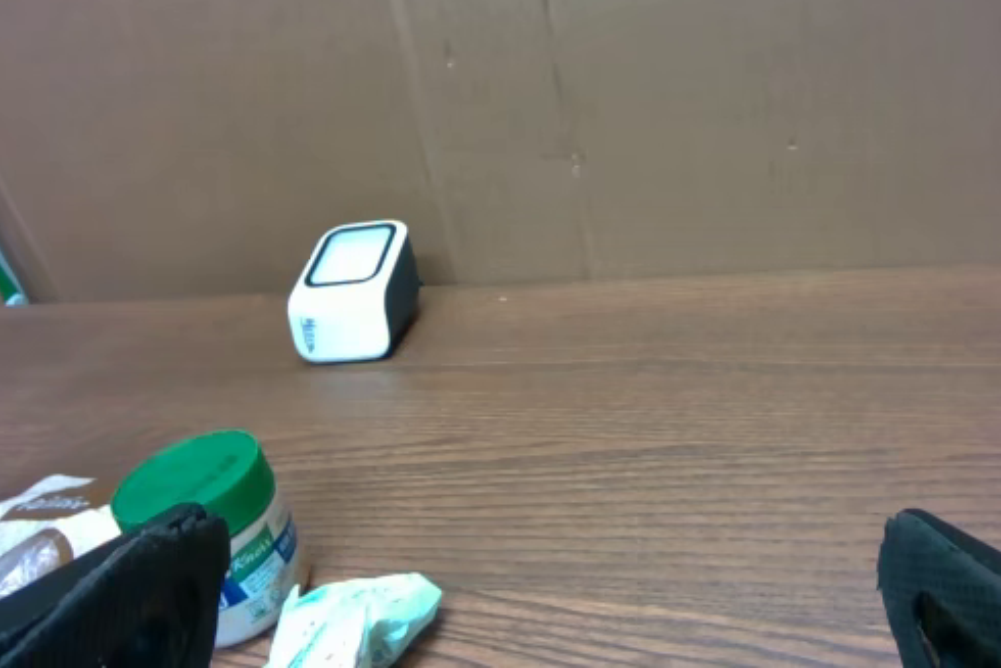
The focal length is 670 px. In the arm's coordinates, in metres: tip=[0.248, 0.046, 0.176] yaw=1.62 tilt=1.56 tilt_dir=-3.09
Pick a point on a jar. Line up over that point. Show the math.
Jar: at (211, 470)
Where the gripper would land: below the image
Offset right in the image ≈ -0.186 m
Offset up in the image ≈ 0.172 m
Image right, in the arm's axes = (cos(yaw), sin(yaw)) = (cos(1.62), sin(1.62)) = (-0.049, 0.999)
Image up, in the arm's axes = (-sin(yaw), cos(yaw)) = (-0.999, -0.049)
Move = offset right × image right + offset up × image up = -0.186 × (-0.049, 0.999) + 0.172 × (-0.999, -0.049) = (-0.163, -0.194) m
New position = tip + move = (0.248, 0.046) + (-0.163, -0.194) = (0.085, -0.148) m
Distance to move = √((-0.163)² + (-0.194)²) = 0.253 m
Lined up already (within 0.02 m)? 0.253 ≥ 0.02, so no
